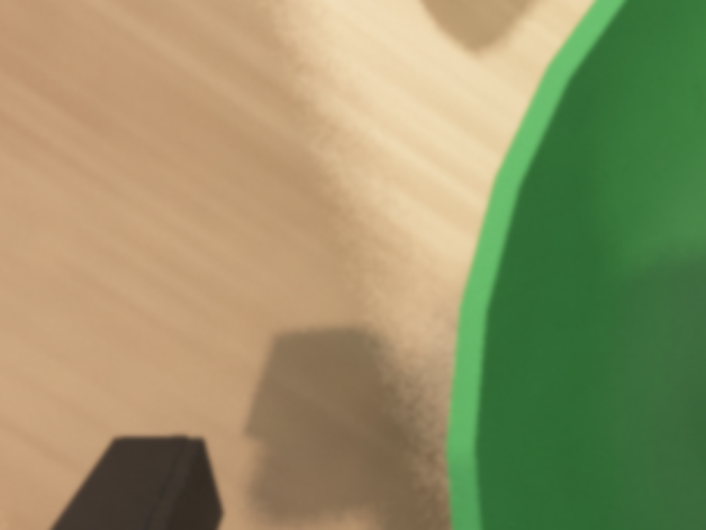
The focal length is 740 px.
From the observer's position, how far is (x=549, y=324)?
4.16 inches

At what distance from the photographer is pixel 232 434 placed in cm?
12.9

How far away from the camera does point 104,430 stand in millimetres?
129

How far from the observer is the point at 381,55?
0.431 ft

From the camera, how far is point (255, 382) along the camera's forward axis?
0.129 m

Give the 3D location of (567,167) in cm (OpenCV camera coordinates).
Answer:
(2.9, -1.3, 9.6)

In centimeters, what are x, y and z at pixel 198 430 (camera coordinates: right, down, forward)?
(-2.4, 2.6, 12.9)

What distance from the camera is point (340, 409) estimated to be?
12.9 cm

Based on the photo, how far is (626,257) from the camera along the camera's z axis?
4.70 inches

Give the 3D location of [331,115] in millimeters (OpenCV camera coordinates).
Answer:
(-4, -26, 131)

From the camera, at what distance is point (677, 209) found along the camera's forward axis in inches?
4.87

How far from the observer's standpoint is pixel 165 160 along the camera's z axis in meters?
0.130
